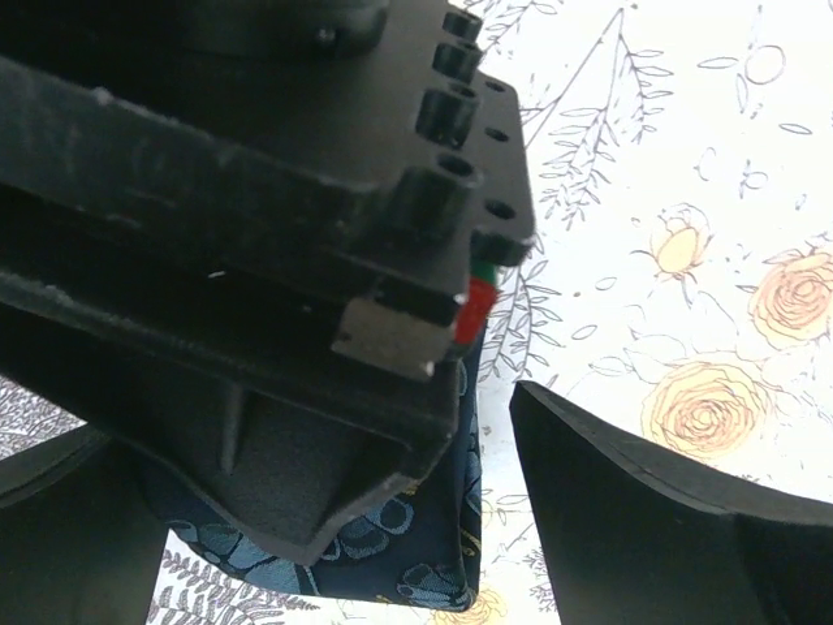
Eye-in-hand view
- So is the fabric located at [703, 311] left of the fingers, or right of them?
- right
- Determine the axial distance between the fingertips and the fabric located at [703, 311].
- about 2.3 centimeters
